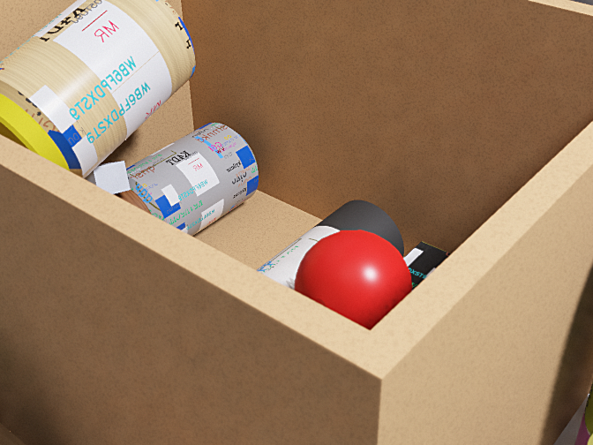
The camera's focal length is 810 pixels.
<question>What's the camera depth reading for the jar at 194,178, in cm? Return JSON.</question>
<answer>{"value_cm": 60.0}</answer>
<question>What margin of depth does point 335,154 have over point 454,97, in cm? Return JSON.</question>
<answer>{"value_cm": 9.4}</answer>
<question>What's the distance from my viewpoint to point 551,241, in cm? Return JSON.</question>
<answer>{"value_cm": 30.9}</answer>
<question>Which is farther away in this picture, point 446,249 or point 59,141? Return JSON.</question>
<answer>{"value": "point 446,249"}</answer>
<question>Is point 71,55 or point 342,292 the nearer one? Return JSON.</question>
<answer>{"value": "point 342,292"}</answer>
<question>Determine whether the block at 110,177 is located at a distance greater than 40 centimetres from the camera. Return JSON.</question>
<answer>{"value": true}</answer>
